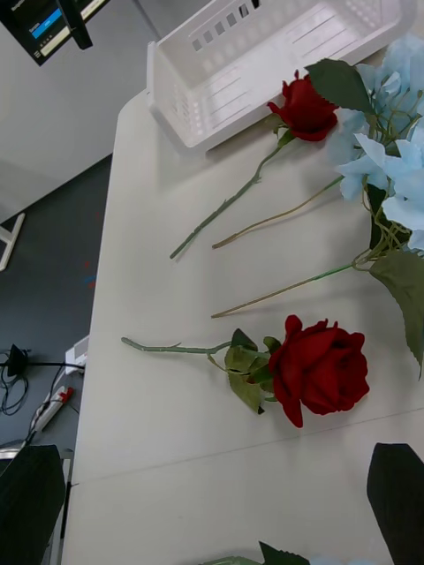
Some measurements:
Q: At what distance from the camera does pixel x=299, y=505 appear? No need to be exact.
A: 27 cm.
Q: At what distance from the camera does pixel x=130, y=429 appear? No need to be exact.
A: 39 cm.
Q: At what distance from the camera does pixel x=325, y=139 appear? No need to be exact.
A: 46 cm.
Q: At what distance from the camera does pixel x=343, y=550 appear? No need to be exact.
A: 25 cm.
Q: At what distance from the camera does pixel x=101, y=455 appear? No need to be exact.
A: 40 cm.
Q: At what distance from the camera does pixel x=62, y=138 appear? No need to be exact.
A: 240 cm.
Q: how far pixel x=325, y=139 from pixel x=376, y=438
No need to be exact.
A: 37 cm.
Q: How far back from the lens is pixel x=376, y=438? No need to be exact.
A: 27 cm.
